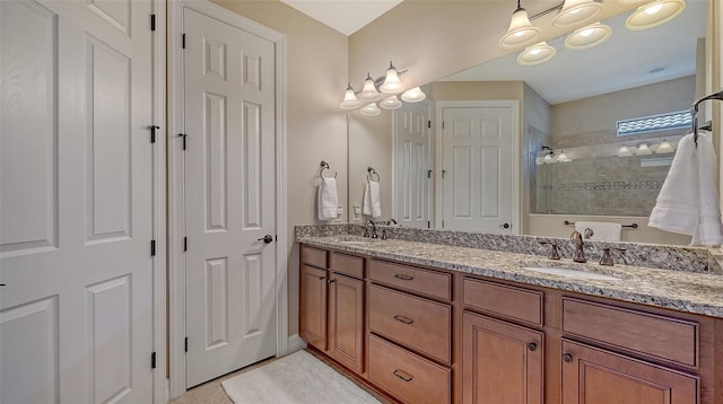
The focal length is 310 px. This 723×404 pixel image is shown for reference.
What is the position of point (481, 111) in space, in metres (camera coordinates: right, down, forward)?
(0.80, -0.60, 2.02)

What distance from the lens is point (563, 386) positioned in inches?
44.3

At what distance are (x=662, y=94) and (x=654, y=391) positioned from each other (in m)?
1.25

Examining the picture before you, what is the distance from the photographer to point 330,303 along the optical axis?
2.18 metres

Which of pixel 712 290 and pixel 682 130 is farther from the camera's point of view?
pixel 682 130

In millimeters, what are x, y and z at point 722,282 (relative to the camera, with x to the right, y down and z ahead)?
(1313, 294, 1110)

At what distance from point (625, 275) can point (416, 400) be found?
1137mm

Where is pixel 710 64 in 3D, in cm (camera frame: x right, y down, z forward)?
(143, -56, 125)

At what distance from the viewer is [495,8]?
73.4 inches

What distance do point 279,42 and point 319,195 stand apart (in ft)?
4.13

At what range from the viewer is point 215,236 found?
2055 mm

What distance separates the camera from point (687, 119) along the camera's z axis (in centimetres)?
133

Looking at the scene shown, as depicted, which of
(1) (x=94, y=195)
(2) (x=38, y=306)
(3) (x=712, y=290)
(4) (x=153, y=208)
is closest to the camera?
(3) (x=712, y=290)

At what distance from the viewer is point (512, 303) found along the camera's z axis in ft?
4.15

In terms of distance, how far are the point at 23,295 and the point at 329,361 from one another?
1.75 meters

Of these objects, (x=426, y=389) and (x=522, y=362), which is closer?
(x=522, y=362)

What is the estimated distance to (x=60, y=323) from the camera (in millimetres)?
1291

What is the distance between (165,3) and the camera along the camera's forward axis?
1.84 m

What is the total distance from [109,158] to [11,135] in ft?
1.20

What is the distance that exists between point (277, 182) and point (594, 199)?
2.03 meters

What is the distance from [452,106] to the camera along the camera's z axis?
215cm

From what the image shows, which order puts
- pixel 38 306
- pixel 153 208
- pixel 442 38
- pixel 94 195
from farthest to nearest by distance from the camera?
pixel 442 38 > pixel 153 208 > pixel 94 195 > pixel 38 306
